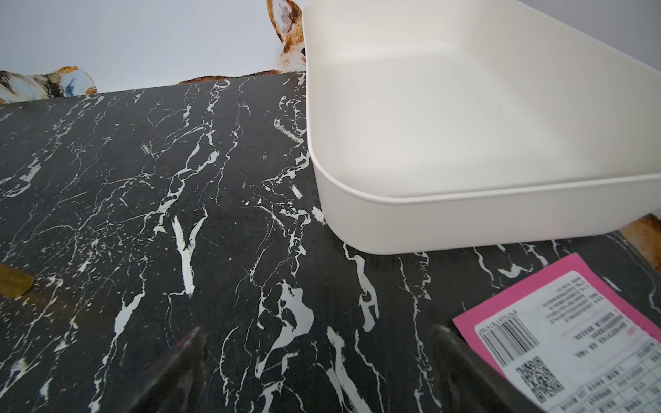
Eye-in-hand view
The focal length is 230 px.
How much should the end effector move right or left, up or down, and forward or back to get to the white bin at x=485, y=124 in cm? A rough figure will do. -> 19 centimetres to the right, 5 centimetres up, 22 centimetres forward
Align with the pink-edged printed card: left or right? -> right
how far ahead along the gripper direction is the pink-edged printed card
(Unit: cm) A rough figure will do. -> 3 centimetres
